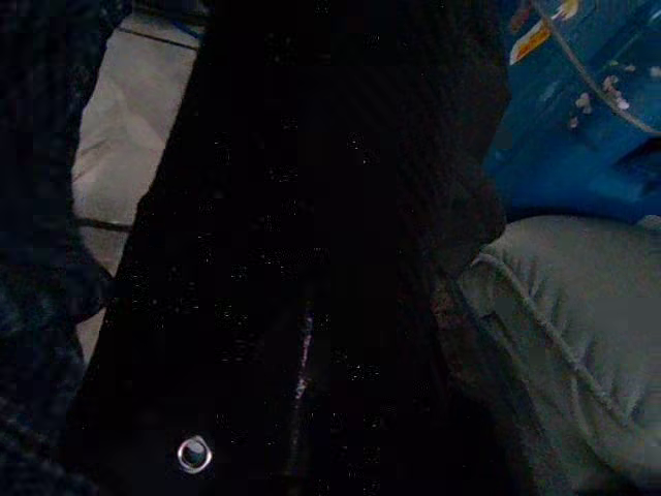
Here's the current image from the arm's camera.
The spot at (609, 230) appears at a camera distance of 36.5 centimetres.
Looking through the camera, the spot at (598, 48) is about 34.0 centimetres away.
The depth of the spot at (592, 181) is 37.0 centimetres.
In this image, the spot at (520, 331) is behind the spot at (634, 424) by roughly 7.8 centimetres.
